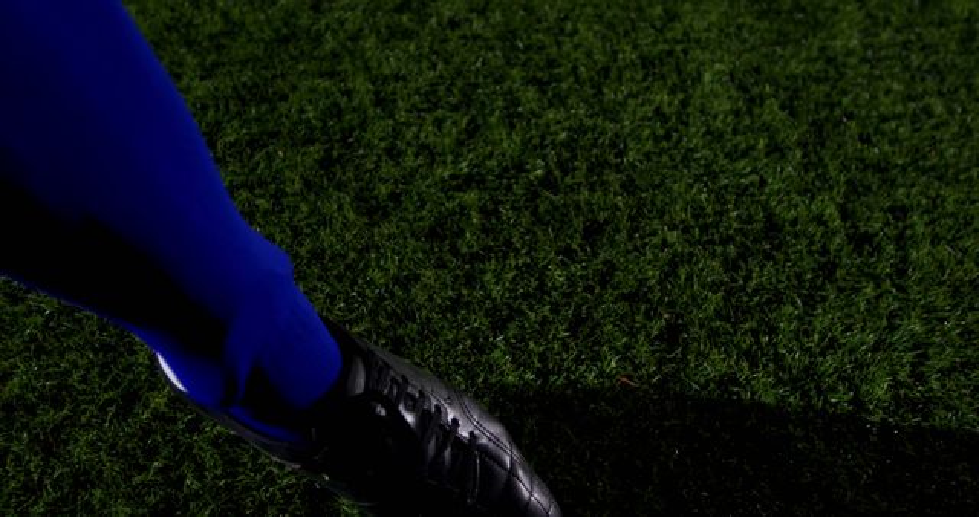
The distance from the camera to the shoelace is 79.8 centimetres.
